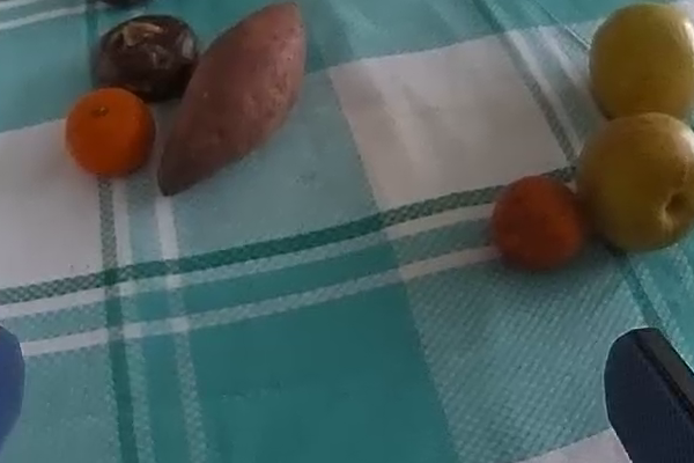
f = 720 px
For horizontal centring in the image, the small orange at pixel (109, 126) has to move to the right.
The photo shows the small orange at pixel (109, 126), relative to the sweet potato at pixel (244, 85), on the left.
